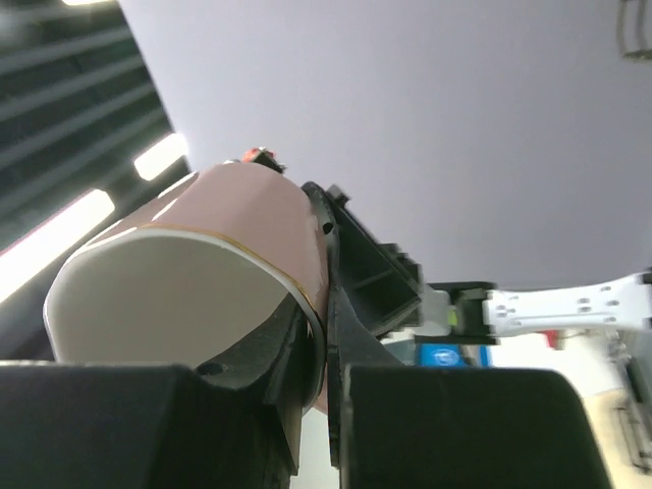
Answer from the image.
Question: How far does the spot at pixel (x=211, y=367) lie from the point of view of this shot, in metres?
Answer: 0.074 m

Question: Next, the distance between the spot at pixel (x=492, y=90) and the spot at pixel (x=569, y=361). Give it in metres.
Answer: 1.184 m

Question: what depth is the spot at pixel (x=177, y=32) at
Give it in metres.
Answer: 0.657 m

